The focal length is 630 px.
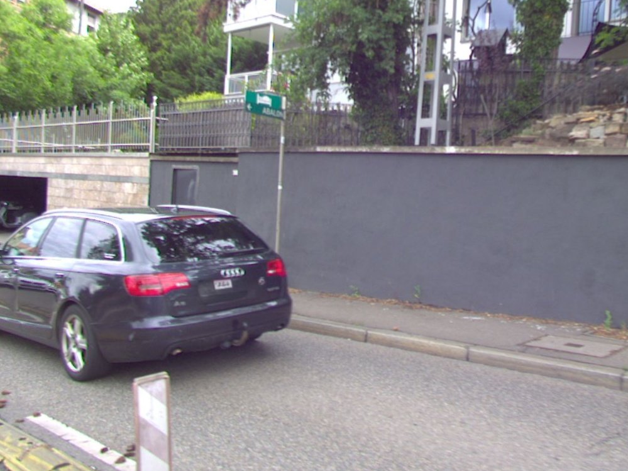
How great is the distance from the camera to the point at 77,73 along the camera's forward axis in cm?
3372

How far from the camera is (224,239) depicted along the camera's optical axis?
613 cm

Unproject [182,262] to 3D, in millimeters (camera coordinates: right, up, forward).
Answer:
(-960, -189, 4865)

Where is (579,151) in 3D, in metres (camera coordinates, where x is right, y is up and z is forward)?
(2.79, 0.86, 6.27)

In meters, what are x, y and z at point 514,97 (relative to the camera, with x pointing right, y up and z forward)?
(3.56, 2.38, 10.69)

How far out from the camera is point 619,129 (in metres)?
6.73

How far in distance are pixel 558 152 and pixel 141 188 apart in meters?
10.9

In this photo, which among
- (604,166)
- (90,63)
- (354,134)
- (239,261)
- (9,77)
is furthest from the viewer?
(90,63)

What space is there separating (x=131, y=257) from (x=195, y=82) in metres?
31.7

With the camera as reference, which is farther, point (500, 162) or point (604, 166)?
point (500, 162)

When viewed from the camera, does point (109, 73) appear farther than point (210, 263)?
Yes

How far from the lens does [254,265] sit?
6073mm

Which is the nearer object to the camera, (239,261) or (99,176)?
(239,261)

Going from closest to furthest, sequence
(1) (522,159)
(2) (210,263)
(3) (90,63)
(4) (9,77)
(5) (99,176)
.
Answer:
1. (2) (210,263)
2. (1) (522,159)
3. (5) (99,176)
4. (4) (9,77)
5. (3) (90,63)

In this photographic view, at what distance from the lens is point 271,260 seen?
17.4 ft

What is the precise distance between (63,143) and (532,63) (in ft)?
45.1

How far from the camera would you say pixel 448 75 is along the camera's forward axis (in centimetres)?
848

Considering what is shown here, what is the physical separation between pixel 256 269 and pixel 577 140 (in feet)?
14.4

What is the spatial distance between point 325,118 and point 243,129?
1627 millimetres

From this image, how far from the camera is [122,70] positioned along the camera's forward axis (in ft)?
117

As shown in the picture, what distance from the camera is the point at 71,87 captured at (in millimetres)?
32452

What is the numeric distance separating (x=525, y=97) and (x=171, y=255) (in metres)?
7.82

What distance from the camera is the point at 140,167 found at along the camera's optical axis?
1521 centimetres
